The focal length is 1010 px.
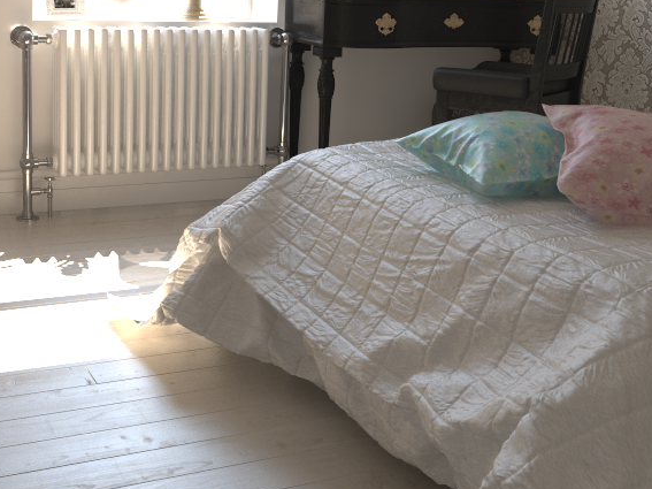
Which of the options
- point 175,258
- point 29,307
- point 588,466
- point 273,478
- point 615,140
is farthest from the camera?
point 29,307

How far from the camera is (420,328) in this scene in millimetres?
1749

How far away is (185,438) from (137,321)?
50 centimetres

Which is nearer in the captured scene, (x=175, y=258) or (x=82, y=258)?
(x=175, y=258)

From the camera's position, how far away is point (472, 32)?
3886mm

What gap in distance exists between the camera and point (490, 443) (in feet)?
4.76

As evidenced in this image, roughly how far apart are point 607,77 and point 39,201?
2.20 m

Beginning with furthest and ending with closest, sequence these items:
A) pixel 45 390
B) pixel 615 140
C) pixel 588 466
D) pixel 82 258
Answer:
pixel 82 258 > pixel 45 390 > pixel 615 140 > pixel 588 466

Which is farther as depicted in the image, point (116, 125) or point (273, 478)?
point (116, 125)

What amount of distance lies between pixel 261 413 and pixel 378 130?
7.47 feet

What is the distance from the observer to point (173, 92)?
3.70m

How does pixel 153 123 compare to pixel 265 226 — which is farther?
pixel 153 123

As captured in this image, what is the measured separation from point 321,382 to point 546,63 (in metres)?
1.63

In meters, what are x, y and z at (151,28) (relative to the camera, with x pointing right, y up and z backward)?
(-0.63, 0.77, -3.57)

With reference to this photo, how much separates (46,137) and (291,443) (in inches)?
78.5

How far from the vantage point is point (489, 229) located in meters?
1.72

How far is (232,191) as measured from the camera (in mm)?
4001

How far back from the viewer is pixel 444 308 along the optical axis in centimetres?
172

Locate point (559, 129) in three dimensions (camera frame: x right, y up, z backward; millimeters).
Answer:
(445, 220, -1934)

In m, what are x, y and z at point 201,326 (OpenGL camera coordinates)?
(-0.27, -0.18, -2.25)

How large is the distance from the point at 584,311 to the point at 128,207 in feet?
8.50

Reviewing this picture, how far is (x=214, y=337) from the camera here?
225cm

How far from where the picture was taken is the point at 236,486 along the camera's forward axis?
6.13ft
